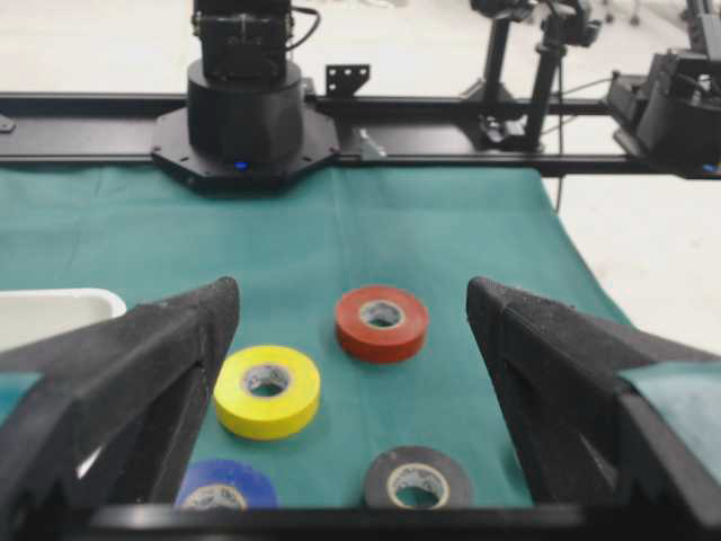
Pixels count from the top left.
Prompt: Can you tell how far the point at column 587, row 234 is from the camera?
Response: The point at column 587, row 234 sits about 217.4 centimeters away.

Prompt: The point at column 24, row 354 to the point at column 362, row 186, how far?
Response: Looks like 68.7 centimeters.

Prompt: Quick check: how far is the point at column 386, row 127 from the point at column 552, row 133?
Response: Looks like 26.1 centimeters.

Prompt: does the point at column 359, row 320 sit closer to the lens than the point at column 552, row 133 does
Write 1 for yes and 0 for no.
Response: 1

